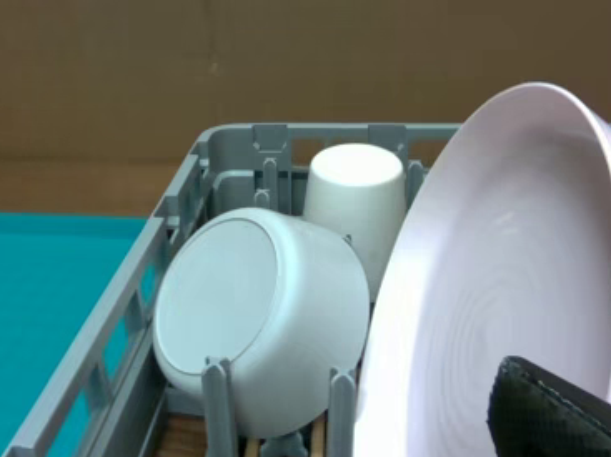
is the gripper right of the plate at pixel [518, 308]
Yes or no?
no
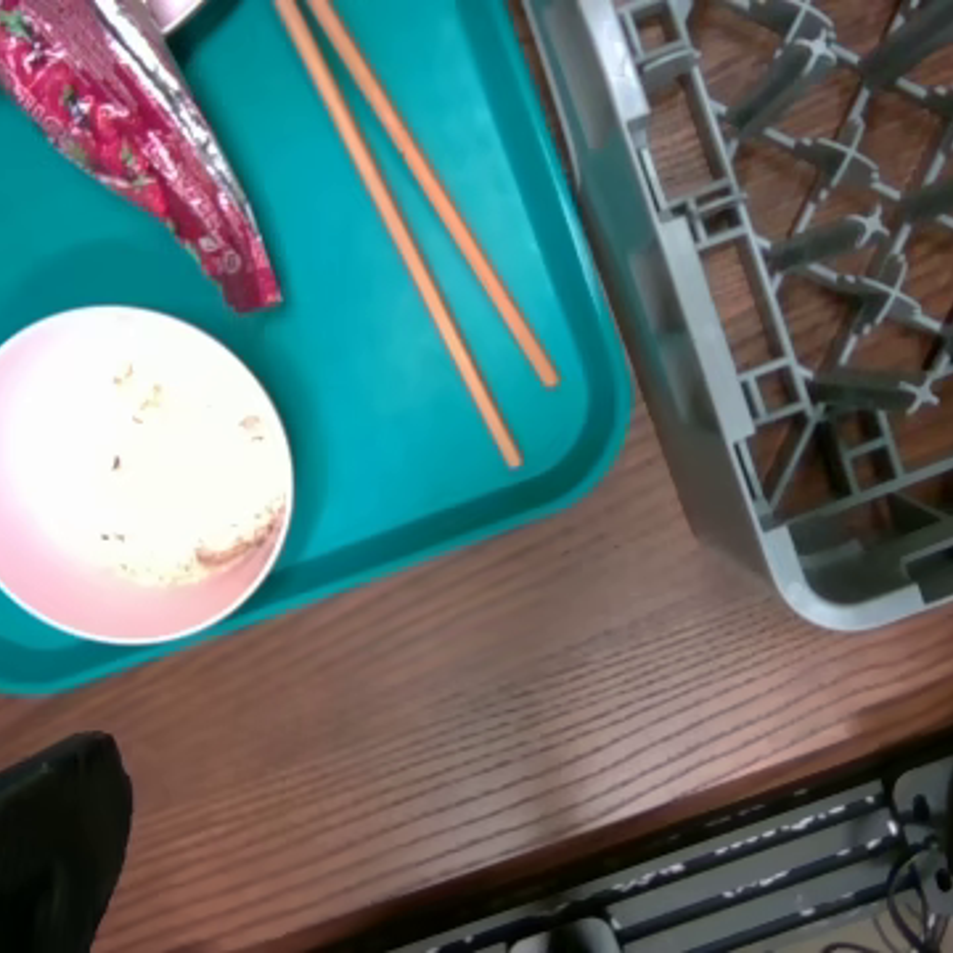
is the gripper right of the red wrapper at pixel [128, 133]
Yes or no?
yes
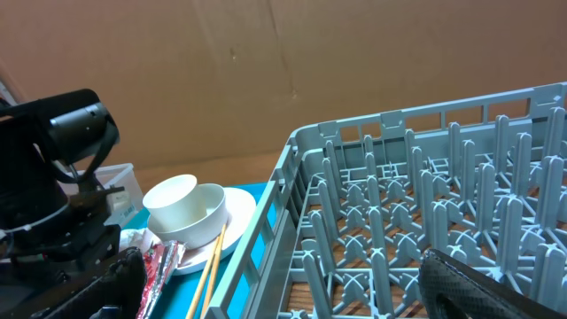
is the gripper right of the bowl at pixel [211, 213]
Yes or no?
yes
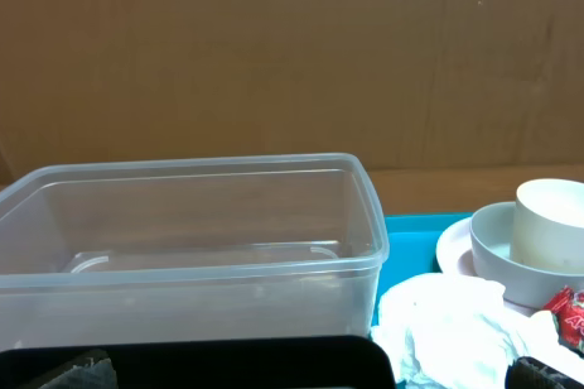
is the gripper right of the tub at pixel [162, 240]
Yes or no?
yes
